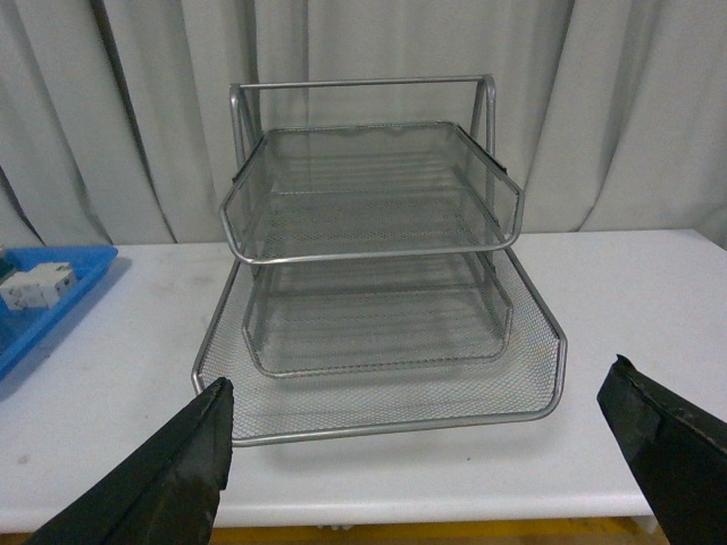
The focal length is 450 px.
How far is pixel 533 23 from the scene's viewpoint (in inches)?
23.00

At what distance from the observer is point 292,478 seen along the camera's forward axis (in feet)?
1.257

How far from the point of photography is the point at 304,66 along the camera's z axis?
0.609 m

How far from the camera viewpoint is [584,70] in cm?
60.1

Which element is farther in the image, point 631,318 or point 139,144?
point 139,144

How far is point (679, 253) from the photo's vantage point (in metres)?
0.689

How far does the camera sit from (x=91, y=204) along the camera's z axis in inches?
28.51

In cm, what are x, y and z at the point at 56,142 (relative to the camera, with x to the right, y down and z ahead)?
(-45.1, -19.9, 65.6)

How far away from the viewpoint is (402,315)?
1.890 feet

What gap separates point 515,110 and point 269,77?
0.348 m

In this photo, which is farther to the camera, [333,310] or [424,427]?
[333,310]

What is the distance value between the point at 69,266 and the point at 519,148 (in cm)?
67.8

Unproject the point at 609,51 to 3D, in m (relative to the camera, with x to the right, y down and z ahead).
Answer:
(0.321, -0.297, 0.587)

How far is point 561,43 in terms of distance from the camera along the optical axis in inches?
23.57

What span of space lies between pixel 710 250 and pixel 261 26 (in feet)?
2.408

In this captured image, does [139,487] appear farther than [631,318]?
No

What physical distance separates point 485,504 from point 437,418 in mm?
110
